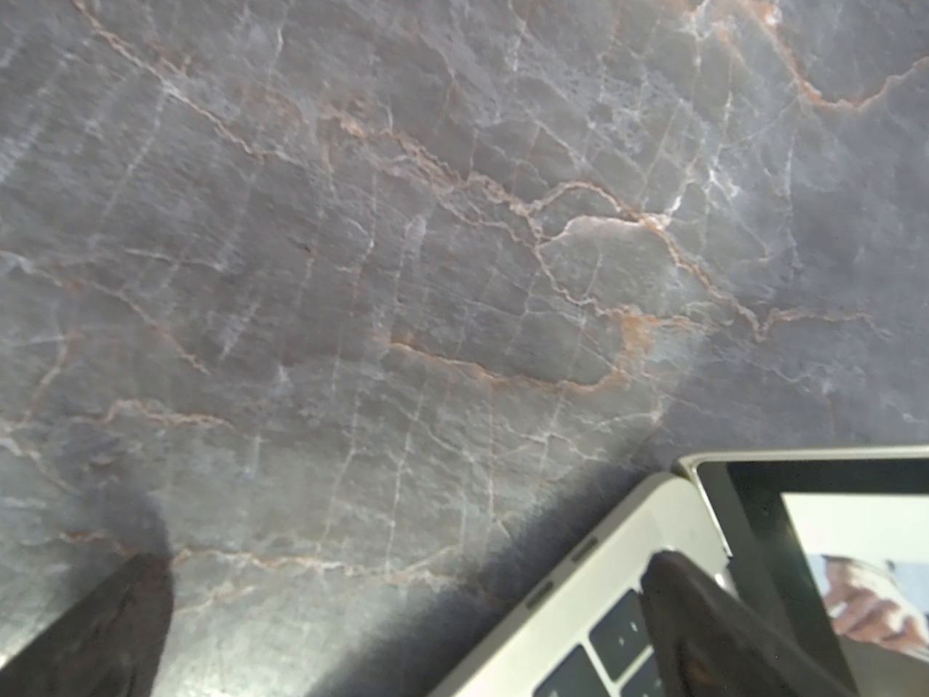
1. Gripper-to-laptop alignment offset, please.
The offset is 10.4cm right and 0.0cm up.
